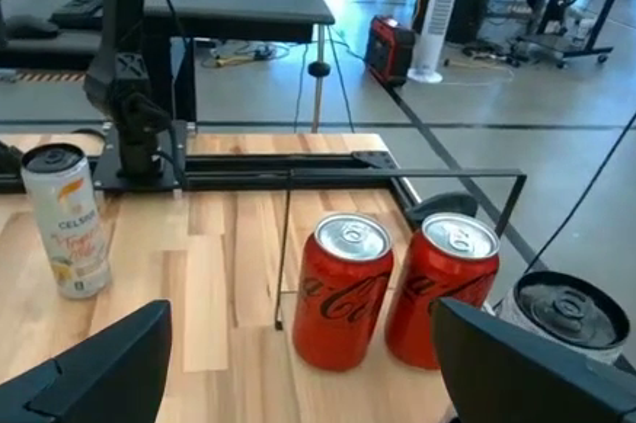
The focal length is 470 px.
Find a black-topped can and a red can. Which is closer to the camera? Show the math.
Black-topped can: pixel (555, 304), depth: about 24.4 cm
Red can: pixel (451, 256), depth: about 32.5 cm
Comparison: 24.4 < 32.5
Answer: black-topped can
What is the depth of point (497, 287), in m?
1.76
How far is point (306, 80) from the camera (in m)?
3.39
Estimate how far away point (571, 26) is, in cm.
418.1
